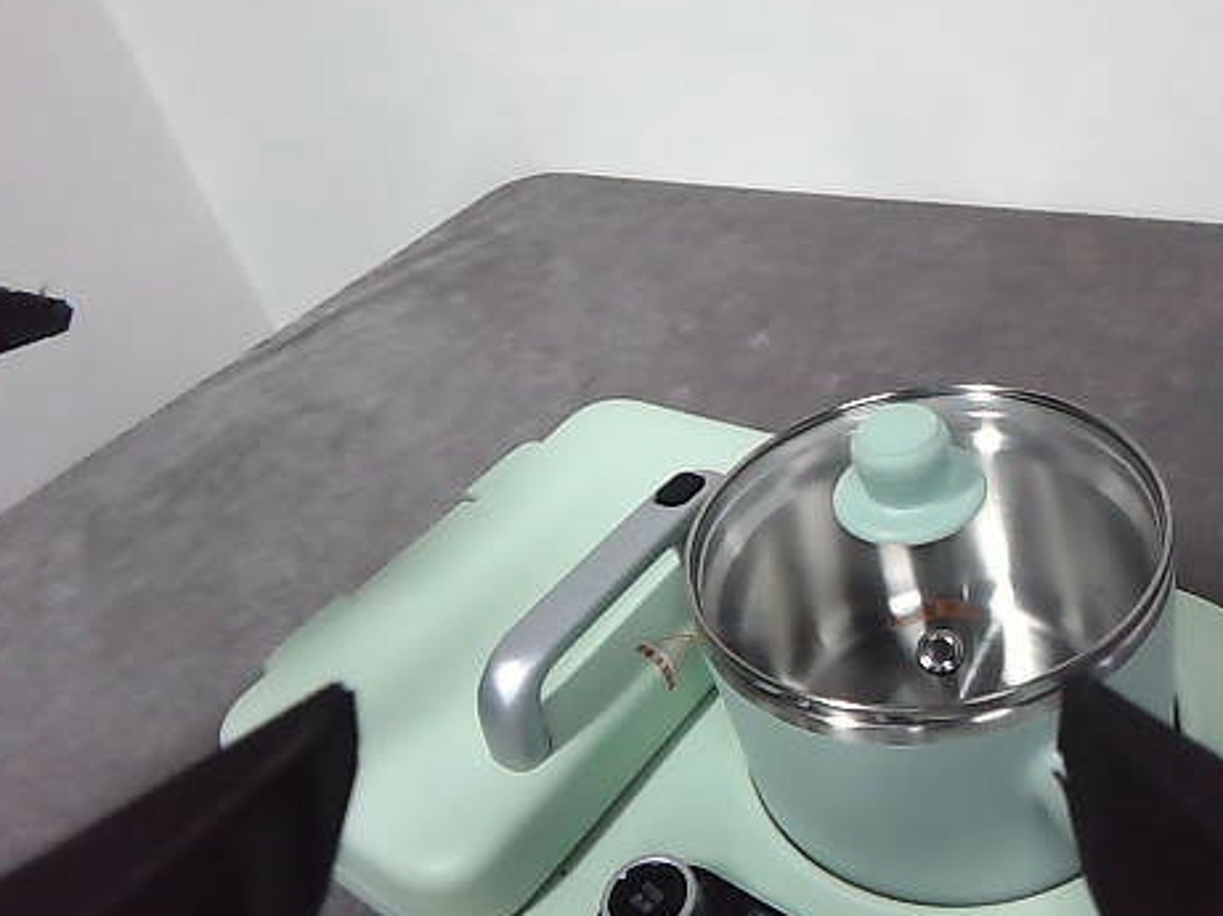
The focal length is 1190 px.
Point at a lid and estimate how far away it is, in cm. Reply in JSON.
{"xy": [977, 553], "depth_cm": 41.3}
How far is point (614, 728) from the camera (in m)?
0.439
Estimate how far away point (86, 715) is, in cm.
65.0
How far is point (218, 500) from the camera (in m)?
0.794
